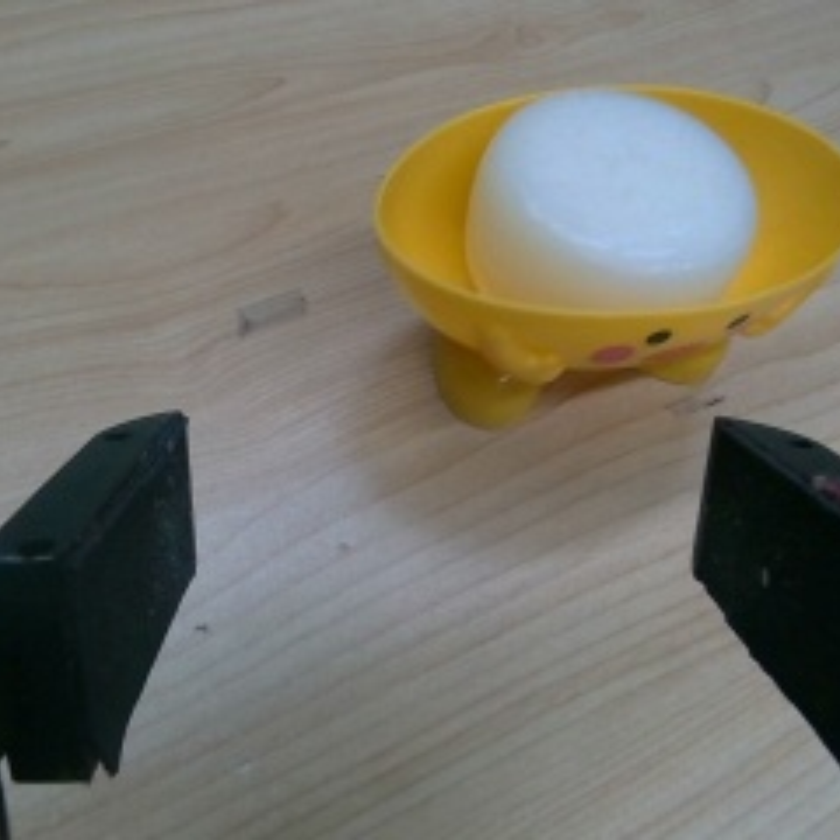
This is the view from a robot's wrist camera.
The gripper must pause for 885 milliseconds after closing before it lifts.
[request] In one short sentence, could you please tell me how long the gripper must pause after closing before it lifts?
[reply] The gripper must pause for 885 milliseconds.
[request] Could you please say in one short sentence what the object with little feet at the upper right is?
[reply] It is a small oval dish with a cartoon face, holding a rounded white block that looks like soap.
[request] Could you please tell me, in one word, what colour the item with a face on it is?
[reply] Yellow
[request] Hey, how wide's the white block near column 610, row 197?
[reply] About 0.064m, judging by the image.
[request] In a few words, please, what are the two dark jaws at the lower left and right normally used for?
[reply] Gripping and holding objects
